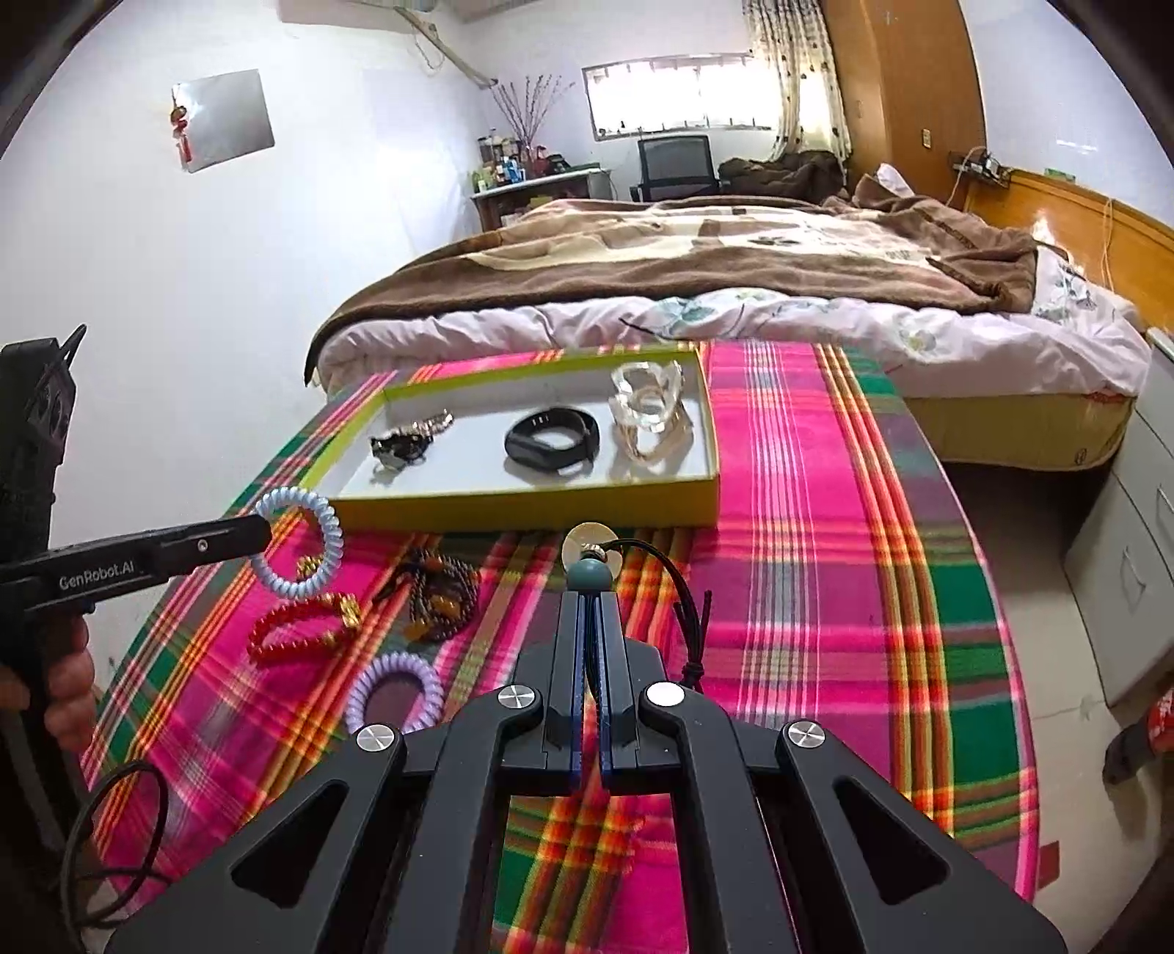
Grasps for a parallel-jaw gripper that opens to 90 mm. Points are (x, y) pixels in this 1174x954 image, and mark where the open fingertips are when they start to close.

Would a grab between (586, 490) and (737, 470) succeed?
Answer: No

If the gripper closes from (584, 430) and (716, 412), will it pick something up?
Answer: Yes

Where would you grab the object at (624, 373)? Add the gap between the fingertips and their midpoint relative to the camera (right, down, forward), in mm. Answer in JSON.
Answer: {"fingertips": [[604, 420], [703, 411]], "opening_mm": 65, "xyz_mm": [45, -50, 288]}

